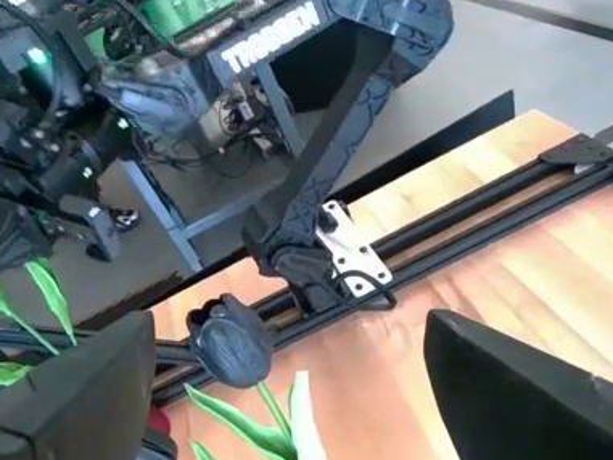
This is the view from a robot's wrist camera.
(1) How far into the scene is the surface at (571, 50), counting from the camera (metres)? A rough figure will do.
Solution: Depth: 2.45 m.
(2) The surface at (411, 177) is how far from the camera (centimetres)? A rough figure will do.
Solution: It's 80 cm away.
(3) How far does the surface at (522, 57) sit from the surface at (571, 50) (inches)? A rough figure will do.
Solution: Approximately 8 in.
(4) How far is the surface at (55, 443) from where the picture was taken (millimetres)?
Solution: 57 mm, roughly.
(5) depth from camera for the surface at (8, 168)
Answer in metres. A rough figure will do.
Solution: 0.38 m or so.
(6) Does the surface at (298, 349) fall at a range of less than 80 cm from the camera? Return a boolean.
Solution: true
